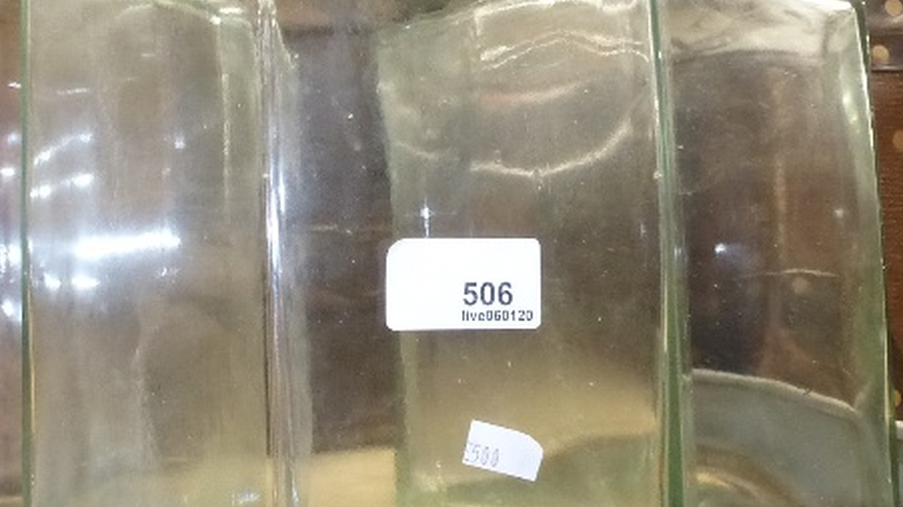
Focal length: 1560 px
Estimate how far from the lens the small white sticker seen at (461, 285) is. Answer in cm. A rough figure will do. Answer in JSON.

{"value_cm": 38}

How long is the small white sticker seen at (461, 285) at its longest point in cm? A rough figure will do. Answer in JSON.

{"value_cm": 4}

